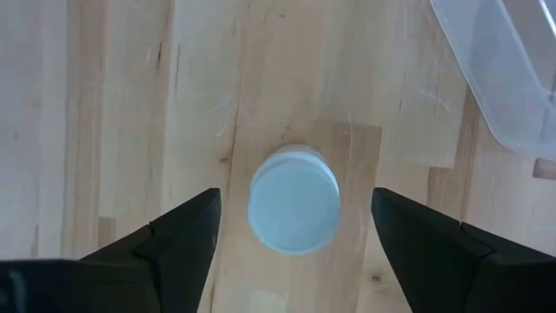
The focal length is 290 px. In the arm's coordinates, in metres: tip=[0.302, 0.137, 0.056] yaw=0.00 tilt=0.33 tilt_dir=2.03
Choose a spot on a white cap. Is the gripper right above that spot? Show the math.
White cap: pixel (294, 200)
Spot straight below the gripper: (304, 204)
Error right in the image ~ -0.004 m
Error up in the image ~ 0.002 m
Image right, in the arm's axes = (cos(yaw), sin(yaw)) = (cos(0.00), sin(0.00)) = (1.000, 0.000)
Image up, in the arm's axes = (-sin(yaw), cos(yaw)) = (0.000, 1.000)
Move = error right * image right + error up * image up = -0.004 * (1.000, 0.000) + 0.002 * (0.000, 1.000) = (-0.004, 0.002) m
Goal = tip + move = (0.302, 0.137) + (-0.004, 0.002) = (0.298, 0.139) m
Length of the move = sqrt((-0.004)**2 + 0.002**2) = 0.004 m
Lined up (within 0.02 m)? 0.004 < 0.02, so yes
